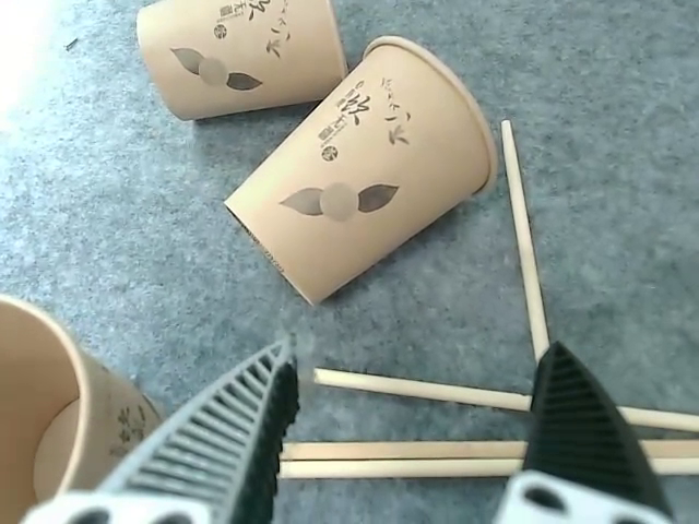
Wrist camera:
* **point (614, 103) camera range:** 23.8 cm
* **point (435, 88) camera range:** 16.5 cm
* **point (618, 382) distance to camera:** 18.9 cm
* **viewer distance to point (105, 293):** 20.8 cm
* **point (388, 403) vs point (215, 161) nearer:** point (388, 403)
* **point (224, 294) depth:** 20.8 cm
